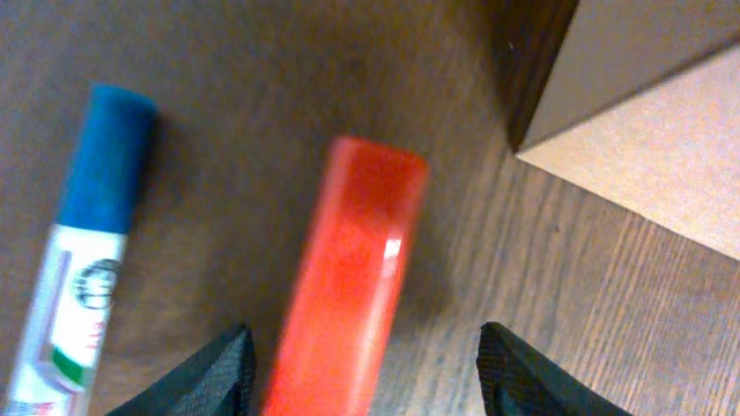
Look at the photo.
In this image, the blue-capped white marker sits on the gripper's left.
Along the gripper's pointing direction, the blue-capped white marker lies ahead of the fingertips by 0.7 cm.
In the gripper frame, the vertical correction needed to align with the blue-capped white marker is 1.6 cm up.
